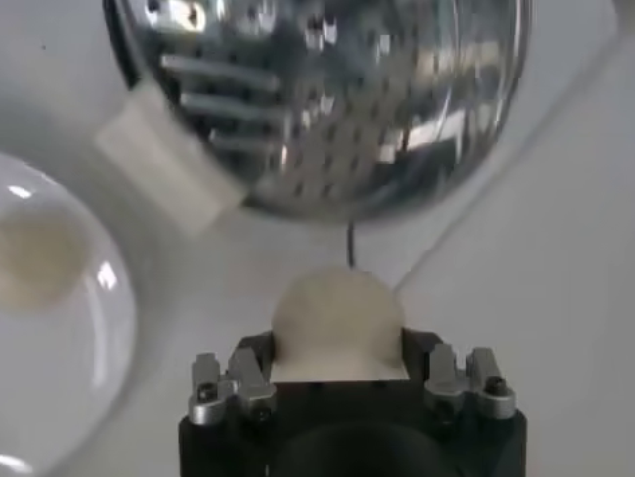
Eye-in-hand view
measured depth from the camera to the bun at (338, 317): 23 centimeters.
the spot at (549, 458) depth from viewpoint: 67 centimeters.
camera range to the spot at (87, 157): 41 centimeters.
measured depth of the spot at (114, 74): 42 centimeters.
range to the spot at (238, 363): 18 centimeters.
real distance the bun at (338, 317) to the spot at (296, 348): 3 centimeters.
